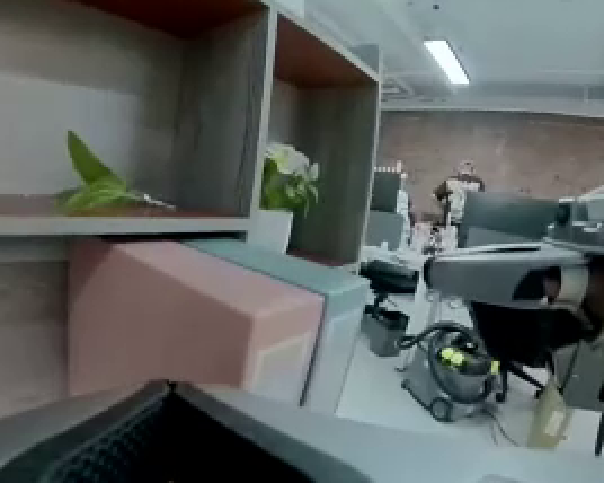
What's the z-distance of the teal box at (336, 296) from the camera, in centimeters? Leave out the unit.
20.8
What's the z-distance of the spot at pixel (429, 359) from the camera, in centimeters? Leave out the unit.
200.0
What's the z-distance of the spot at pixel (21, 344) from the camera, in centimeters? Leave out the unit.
26.3
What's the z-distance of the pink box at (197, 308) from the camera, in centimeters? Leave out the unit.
17.1
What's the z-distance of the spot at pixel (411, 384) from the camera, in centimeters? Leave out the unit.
216.2
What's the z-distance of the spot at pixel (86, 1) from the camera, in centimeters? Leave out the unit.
23.9
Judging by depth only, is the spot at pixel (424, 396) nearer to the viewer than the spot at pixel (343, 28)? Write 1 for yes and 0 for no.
1
